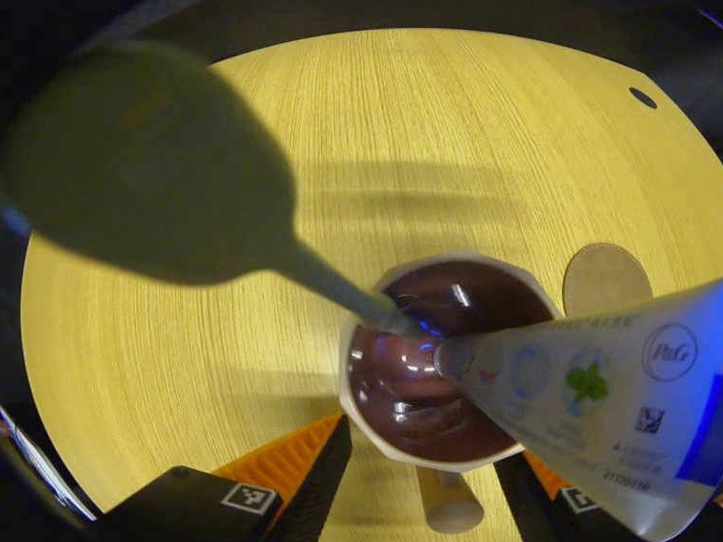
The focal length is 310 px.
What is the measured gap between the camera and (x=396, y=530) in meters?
0.158

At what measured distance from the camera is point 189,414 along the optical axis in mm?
195

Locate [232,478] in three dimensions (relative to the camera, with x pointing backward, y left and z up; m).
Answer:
(-0.071, 0.047, -0.072)

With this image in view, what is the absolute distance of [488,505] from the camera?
0.155 metres

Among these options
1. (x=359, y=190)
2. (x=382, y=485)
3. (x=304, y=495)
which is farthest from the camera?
(x=359, y=190)

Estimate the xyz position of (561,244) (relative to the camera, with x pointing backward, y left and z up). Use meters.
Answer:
(-0.204, -0.155, 0.028)

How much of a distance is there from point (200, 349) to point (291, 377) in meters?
0.080

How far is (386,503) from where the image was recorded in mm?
166

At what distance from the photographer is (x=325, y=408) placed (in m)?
0.188

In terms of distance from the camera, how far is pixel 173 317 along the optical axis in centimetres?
21.7

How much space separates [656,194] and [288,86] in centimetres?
45.3

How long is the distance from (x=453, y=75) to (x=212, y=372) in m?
0.417

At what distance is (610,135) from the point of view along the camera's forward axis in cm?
25.7

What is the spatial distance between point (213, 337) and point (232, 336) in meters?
0.018

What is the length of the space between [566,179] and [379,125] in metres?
0.182

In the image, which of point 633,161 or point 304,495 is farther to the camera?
point 633,161

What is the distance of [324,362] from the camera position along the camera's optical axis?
0.197 m

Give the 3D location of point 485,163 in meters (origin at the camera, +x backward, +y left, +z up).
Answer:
(-0.238, -0.103, 0.111)

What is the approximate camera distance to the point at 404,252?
219 mm

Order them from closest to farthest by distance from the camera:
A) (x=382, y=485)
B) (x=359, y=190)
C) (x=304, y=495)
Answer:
(x=304, y=495), (x=382, y=485), (x=359, y=190)

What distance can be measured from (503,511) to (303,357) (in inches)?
8.45

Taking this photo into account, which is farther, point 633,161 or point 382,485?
point 633,161

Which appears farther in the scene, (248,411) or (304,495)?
(248,411)
